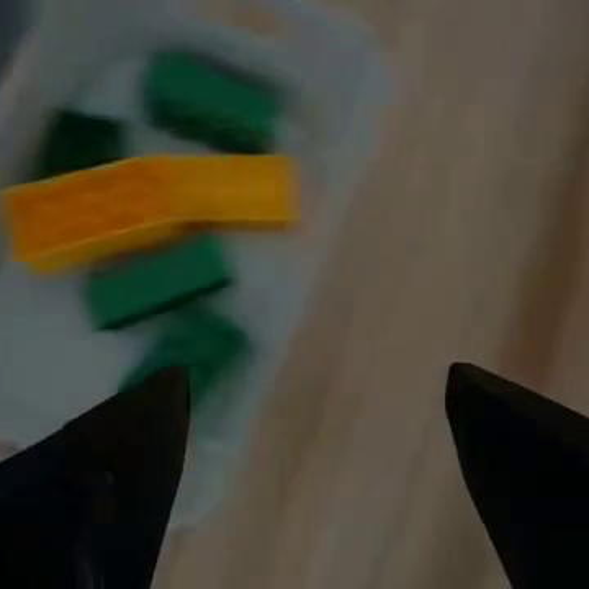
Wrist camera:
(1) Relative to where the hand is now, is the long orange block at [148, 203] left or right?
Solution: Pretty sure it's left.
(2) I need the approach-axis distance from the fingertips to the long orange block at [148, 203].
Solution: 116 mm in the pointing direction.
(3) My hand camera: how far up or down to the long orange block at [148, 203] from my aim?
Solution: I'd say 19 mm up.
